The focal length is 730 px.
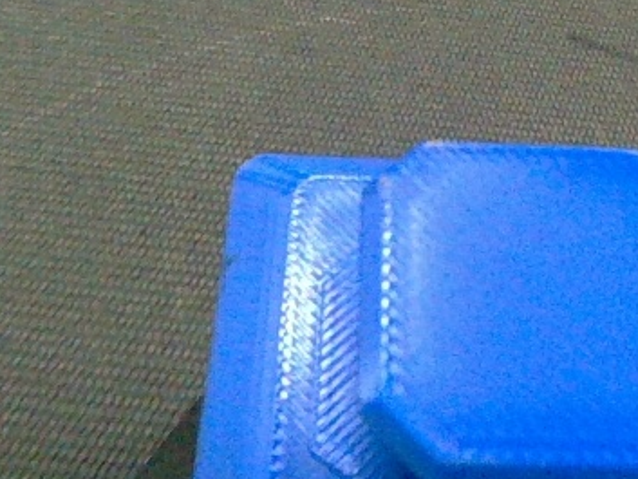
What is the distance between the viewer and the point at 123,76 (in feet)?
0.59

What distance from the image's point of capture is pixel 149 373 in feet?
0.45

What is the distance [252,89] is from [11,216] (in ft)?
0.20

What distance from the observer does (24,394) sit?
13.6 centimetres

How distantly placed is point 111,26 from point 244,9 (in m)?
0.04

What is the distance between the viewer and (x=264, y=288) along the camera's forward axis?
0.241 ft

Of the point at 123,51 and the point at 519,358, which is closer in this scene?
the point at 519,358

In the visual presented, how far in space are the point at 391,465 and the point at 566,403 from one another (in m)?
0.02

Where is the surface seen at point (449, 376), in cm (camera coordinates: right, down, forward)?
(1.0, 1.0, 5.4)

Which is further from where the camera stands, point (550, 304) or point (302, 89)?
point (302, 89)

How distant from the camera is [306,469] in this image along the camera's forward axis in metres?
0.06

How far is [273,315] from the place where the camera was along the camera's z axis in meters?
0.07

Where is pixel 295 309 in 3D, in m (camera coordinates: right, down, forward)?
(-0.002, 0.007, 0.072)

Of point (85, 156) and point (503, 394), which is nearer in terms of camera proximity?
point (503, 394)

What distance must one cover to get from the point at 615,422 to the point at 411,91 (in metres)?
0.14

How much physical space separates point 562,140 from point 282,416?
0.13 metres

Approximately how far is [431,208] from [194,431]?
0.03m

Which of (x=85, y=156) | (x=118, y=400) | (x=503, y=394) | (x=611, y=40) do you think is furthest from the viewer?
(x=611, y=40)

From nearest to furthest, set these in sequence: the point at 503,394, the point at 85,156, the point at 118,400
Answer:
1. the point at 503,394
2. the point at 118,400
3. the point at 85,156

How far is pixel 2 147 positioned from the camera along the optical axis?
0.545 ft

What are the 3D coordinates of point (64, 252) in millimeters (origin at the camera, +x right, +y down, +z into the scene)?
(-51, 2, 152)

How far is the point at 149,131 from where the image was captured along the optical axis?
0.558 feet

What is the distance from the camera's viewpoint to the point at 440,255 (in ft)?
0.20
